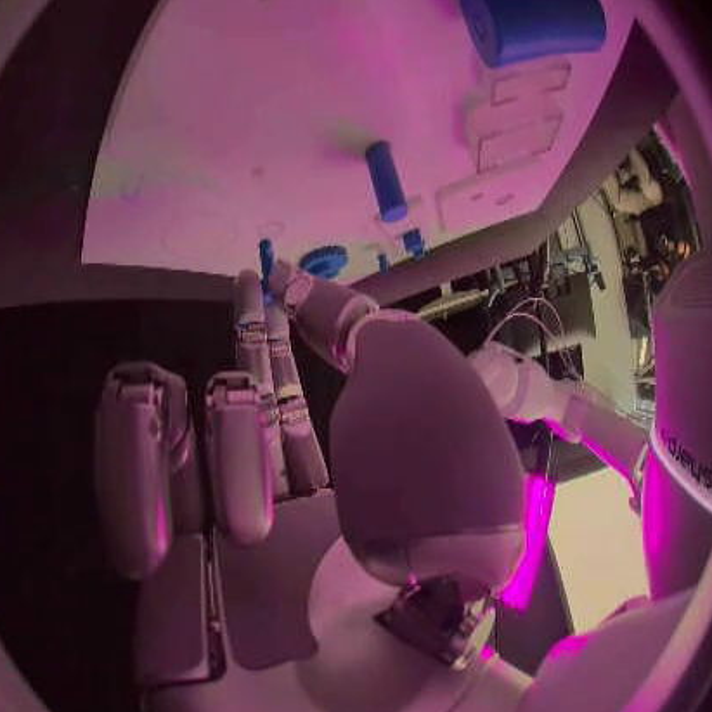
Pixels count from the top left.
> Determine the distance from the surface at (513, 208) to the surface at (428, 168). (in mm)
Around 195 mm, point to point.
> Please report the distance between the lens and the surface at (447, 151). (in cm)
The camera is 14.9 cm from the surface at (447, 151).
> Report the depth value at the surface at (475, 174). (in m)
The depth is 0.182 m.
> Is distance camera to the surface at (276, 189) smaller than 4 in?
no
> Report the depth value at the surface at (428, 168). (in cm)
16.7 cm from the camera.
